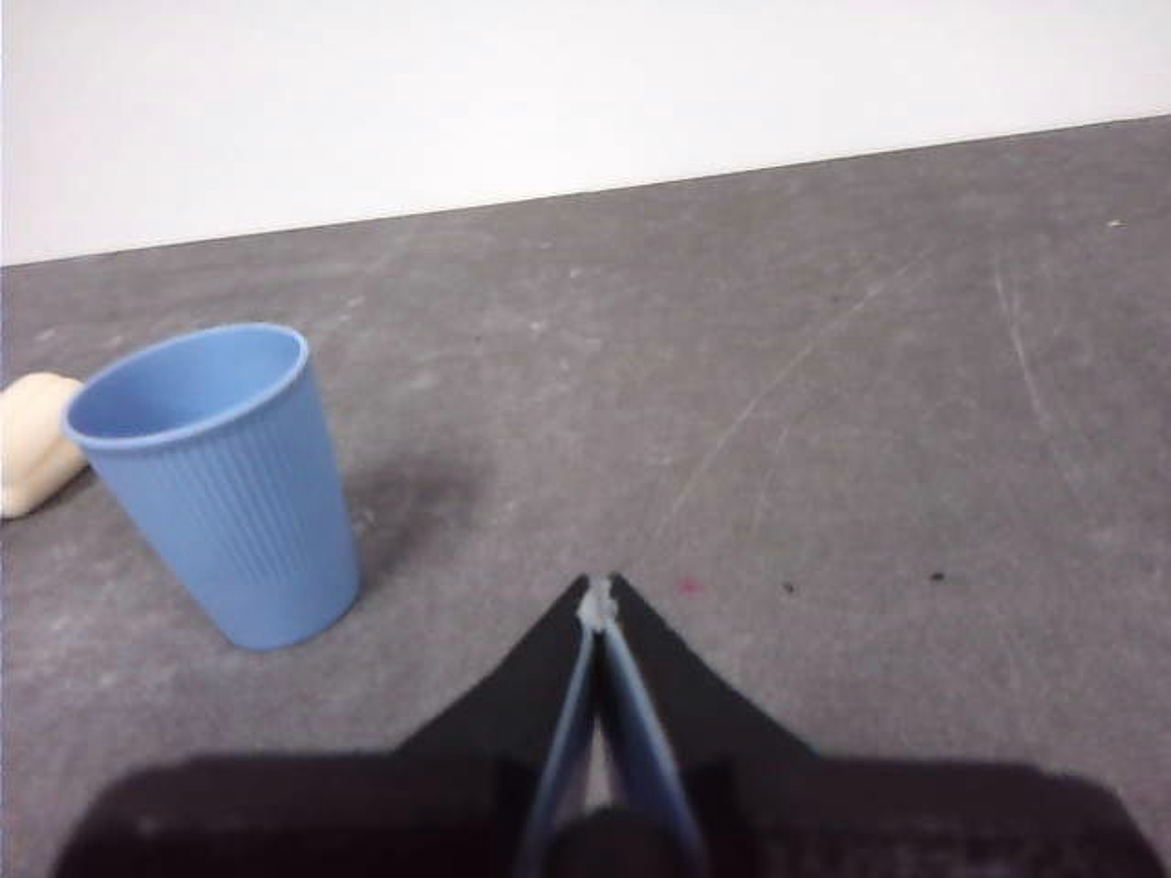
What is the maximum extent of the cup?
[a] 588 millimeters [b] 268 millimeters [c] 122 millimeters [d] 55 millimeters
[c] 122 millimeters
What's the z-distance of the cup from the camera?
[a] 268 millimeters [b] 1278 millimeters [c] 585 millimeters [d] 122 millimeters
[a] 268 millimeters
